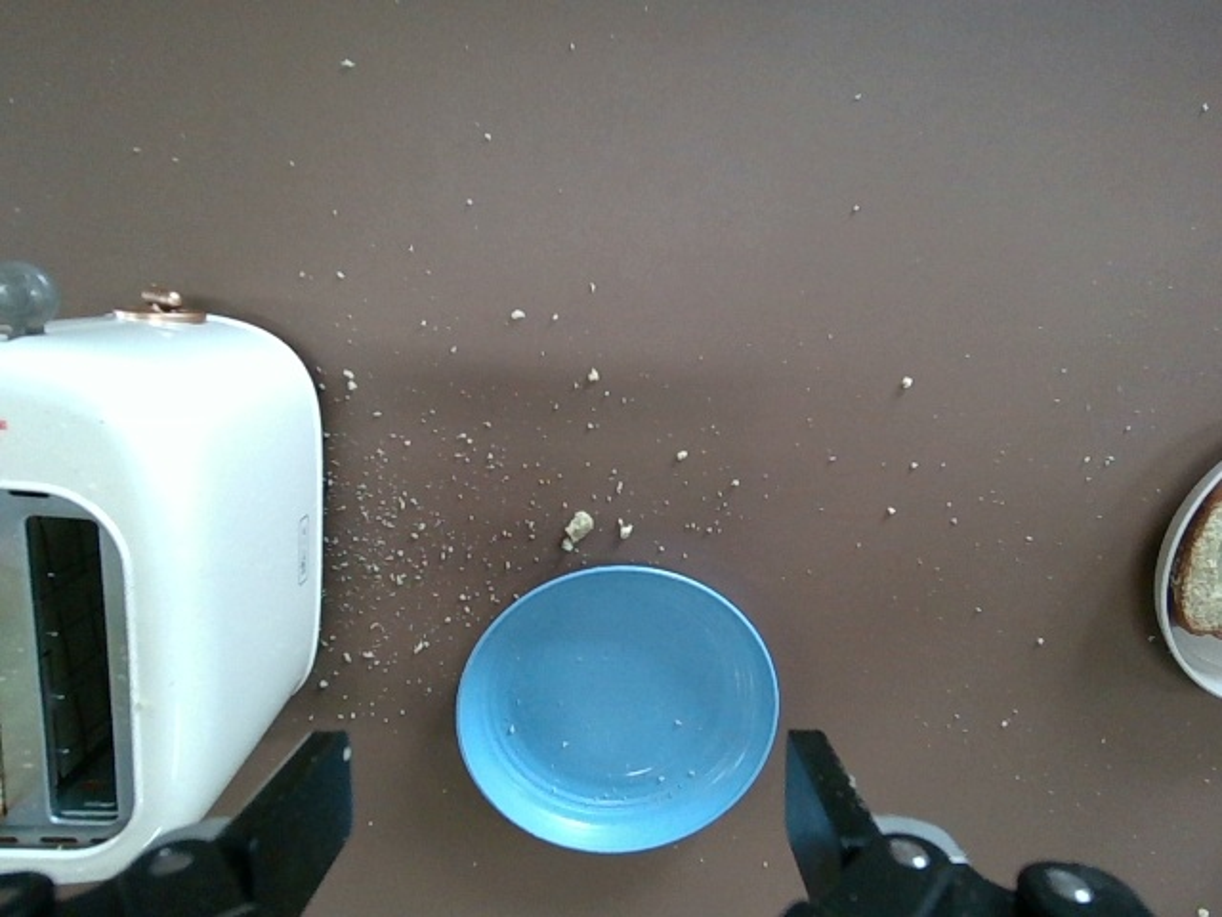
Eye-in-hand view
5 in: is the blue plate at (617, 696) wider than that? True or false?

True

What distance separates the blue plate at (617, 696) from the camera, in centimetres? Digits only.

46.7

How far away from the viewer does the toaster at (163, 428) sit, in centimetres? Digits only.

26.5

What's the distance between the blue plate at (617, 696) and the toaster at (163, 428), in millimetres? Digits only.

305

